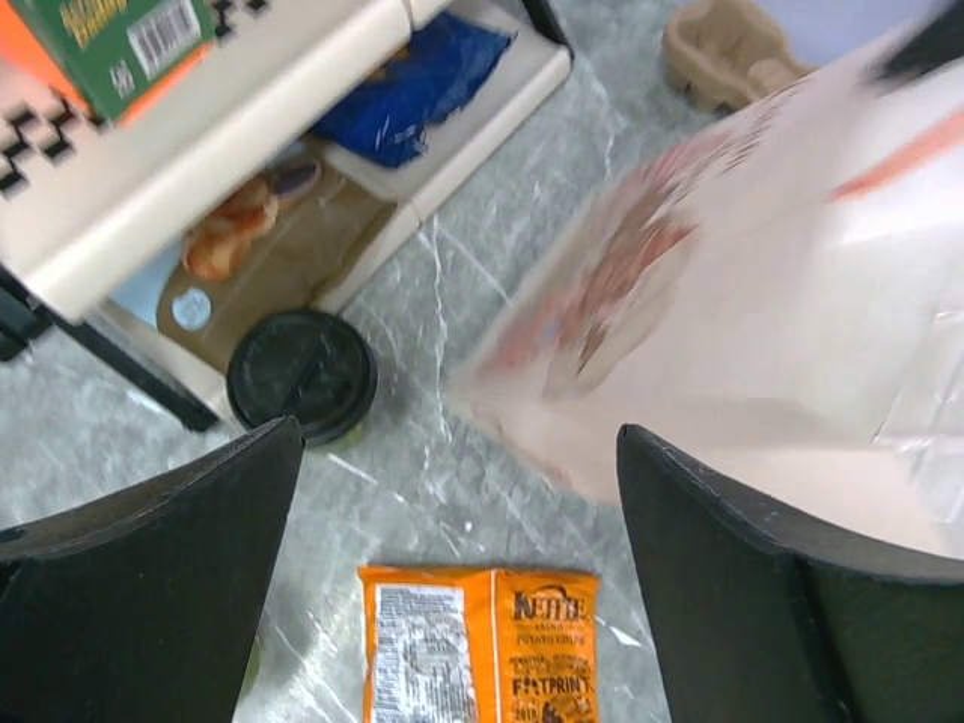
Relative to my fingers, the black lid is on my left.
